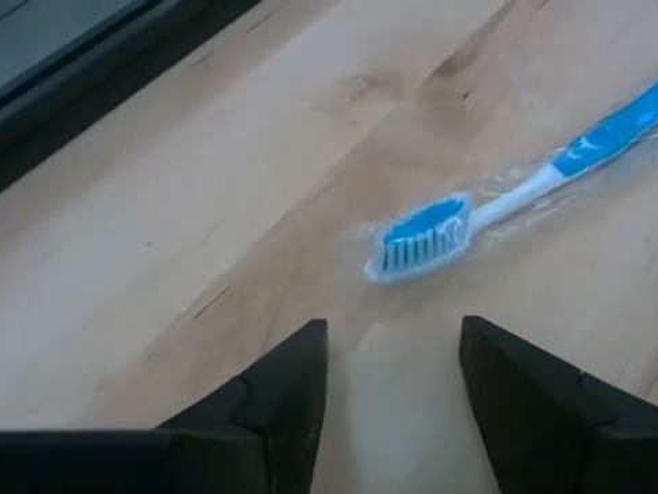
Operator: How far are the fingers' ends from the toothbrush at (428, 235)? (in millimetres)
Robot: Roughly 26 mm.
